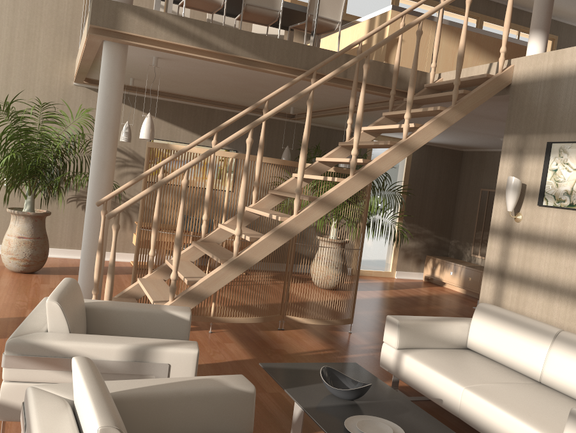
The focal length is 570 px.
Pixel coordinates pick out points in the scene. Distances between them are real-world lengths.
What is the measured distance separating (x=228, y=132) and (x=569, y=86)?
17.2 feet

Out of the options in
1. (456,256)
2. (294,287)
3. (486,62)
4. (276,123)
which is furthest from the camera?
(456,256)

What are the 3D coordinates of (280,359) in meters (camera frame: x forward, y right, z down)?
(4.63, -0.07, 1.17)

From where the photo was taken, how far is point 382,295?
810cm

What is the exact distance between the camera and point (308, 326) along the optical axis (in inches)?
229

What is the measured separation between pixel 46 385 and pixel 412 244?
27.9 ft

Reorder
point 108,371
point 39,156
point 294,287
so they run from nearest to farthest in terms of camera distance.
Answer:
point 108,371 < point 39,156 < point 294,287

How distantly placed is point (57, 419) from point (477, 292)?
7865 millimetres

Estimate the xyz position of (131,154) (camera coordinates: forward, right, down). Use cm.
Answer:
(803, -223, -88)

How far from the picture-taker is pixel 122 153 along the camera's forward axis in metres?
7.97

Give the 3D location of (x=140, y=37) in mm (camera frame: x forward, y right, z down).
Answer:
(4626, -1216, -1470)

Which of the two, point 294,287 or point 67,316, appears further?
point 294,287

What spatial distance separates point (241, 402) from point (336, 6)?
4.81 meters

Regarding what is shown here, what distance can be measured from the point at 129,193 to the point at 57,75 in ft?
6.05

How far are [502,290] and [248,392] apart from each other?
9.71ft

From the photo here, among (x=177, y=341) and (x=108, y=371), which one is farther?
(x=177, y=341)

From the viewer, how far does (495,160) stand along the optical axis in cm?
949

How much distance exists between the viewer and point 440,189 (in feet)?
33.3

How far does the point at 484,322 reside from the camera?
4.14m

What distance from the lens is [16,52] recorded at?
24.0 ft

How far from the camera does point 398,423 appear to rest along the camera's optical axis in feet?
9.55

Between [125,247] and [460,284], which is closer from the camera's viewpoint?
[125,247]

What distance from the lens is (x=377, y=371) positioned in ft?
15.3
